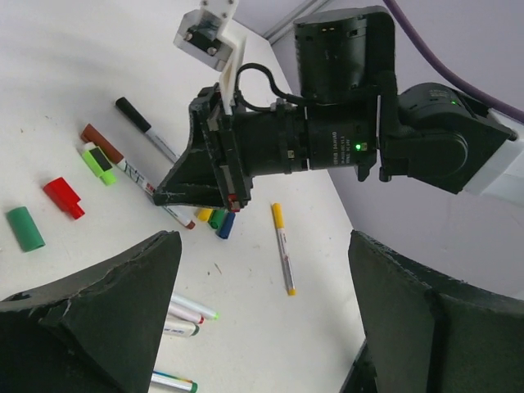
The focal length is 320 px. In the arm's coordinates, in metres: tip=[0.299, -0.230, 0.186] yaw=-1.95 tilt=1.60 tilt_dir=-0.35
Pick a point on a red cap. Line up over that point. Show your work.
Red cap: at (57, 190)
Where the gripper would land: (81, 322)
Gap right in the picture ≈ -0.059 m
Gap up in the picture ≈ 0.079 m
Picture right, in the arm's axes = (cos(yaw), sin(yaw)) = (cos(-1.95), sin(-1.95)) = (-0.370, -0.929)
Picture up, in the arm's axes = (-sin(yaw), cos(yaw)) = (0.929, -0.370)
Move = gap right × picture right + gap up × picture up = -0.059 × (-0.370, -0.929) + 0.079 × (0.929, -0.370) = (0.095, 0.026) m
Goal = tip + move = (0.299, -0.230) + (0.095, 0.026) = (0.394, -0.204) m
Length of the move = √(0.095² + 0.026²) = 0.098 m
Lined up to begin with (within 0.02 m)? 0.098 ≥ 0.02, so no
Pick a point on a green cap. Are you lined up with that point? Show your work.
Green cap: at (29, 239)
Where the gripper would land: (81, 322)
Gap right in the picture ≈ -0.057 m
Gap up in the picture ≈ 0.038 m
Picture right, in the arm's axes = (cos(yaw), sin(yaw)) = (cos(-1.95), sin(-1.95)) = (-0.370, -0.929)
Picture up, in the arm's axes = (-sin(yaw), cos(yaw)) = (0.929, -0.370)
Move = gap right × picture right + gap up × picture up = -0.057 × (-0.370, -0.929) + 0.038 × (0.929, -0.370) = (0.056, 0.039) m
Goal = tip + move = (0.299, -0.230) + (0.056, 0.039) = (0.355, -0.191) m
Length of the move = √(0.056² + 0.039²) = 0.068 m
Lined up (within 0.02 m)? 0.068 ≥ 0.02, so no
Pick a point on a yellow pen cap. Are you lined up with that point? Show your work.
Yellow pen cap: at (277, 209)
Where the gripper would land: (81, 322)
Gap right in the picture ≈ 0.213 m
Gap up in the picture ≈ 0.238 m
Picture right, in the arm's axes = (cos(yaw), sin(yaw)) = (cos(-1.95), sin(-1.95)) = (-0.370, -0.929)
Picture up, in the arm's axes = (-sin(yaw), cos(yaw)) = (0.929, -0.370)
Move = gap right × picture right + gap up × picture up = 0.213 × (-0.370, -0.929) + 0.238 × (0.929, -0.370) = (0.142, -0.286) m
Goal = tip + move = (0.299, -0.230) + (0.142, -0.286) = (0.441, -0.516) m
Length of the move = √(0.142² + (-0.286)²) = 0.319 m
Lined up (within 0.02 m)? 0.319 ≥ 0.02, so no
